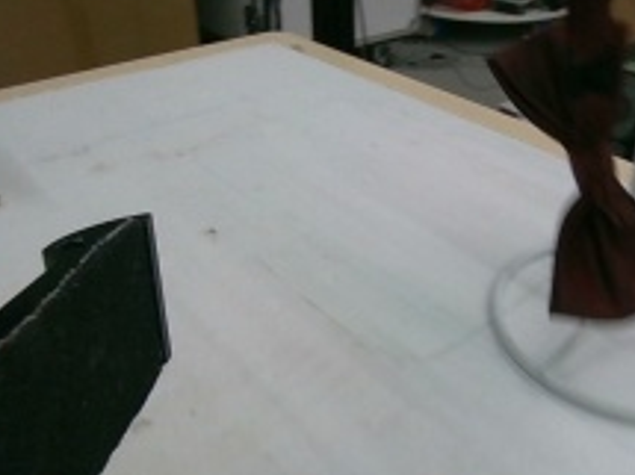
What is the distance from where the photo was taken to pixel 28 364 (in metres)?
0.06

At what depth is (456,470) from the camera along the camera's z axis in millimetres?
249

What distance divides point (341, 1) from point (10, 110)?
1.05m

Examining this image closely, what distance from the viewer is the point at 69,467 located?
0.234ft

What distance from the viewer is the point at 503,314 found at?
0.32 meters

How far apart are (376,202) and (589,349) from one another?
0.17 metres

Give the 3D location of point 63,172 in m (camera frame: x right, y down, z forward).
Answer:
(-0.177, -0.047, 0.476)

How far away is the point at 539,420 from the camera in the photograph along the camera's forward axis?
0.27 meters

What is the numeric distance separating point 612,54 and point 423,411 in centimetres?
16.2

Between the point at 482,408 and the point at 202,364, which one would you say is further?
the point at 202,364

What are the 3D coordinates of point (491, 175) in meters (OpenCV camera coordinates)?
(0.124, -0.044, 0.444)

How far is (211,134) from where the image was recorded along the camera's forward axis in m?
0.52

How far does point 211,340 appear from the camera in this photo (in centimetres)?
32.0

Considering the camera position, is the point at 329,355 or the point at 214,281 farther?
the point at 214,281

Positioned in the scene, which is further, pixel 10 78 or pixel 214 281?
pixel 10 78

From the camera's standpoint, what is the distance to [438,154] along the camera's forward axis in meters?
0.47

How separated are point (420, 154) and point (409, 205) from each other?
2.89 inches
